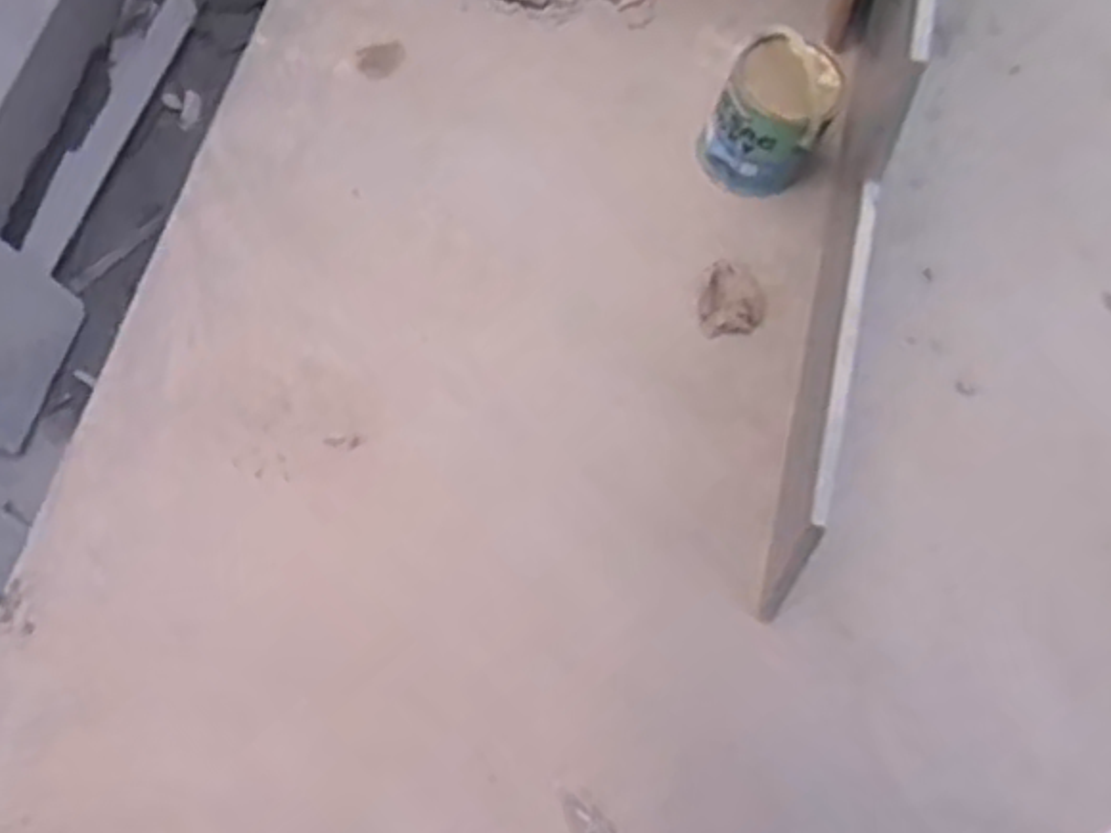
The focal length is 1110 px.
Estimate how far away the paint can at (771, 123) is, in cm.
167.4
